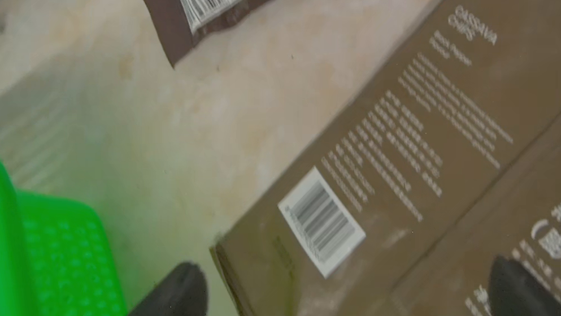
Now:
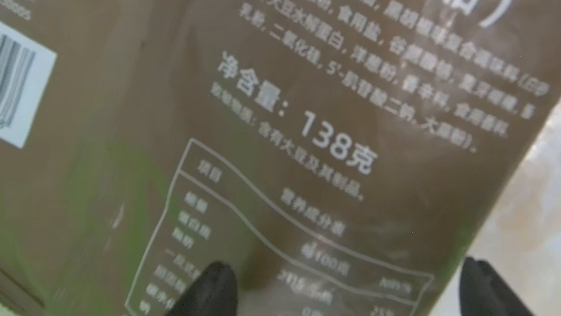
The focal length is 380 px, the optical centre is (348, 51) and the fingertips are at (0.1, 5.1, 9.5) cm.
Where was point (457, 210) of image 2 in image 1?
out of view
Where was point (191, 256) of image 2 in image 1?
out of view
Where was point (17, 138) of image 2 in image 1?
[325, 271]
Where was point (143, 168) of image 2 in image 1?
out of view
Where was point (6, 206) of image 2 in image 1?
[303, 309]
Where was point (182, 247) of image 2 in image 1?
out of view
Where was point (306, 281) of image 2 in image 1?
out of view
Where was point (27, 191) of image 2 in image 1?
[321, 306]
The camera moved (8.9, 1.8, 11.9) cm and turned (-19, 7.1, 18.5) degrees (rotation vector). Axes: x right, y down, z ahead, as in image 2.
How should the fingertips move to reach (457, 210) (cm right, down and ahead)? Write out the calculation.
In image 1: out of view, so can't triangulate
Estimated depth ≈ 8.8 cm
Right of the camera ≈ 2.5 cm
Down from the camera ≈ 3.4 cm
From the fingertips = (right, down, depth) - fingertips = (2.5, 3.4, 8.8) - (0.1, 5.1, 9.5) = (2.4, -1.7, -0.7) cm
Between the fingers? no
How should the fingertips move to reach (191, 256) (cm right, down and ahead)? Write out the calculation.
In image 1: out of view, so can't triangulate
Estimated depth ≈ 10.2 cm
Right of the camera ≈ -4.2 cm
Down from the camera ≈ 5.1 cm
From the fingertips = (right, down, depth) - fingertips = (-4.2, 5.1, 10.2) - (0.1, 5.1, 9.5) = (-4.3, 0.0, 0.7) cm
Between the fingers? maybe
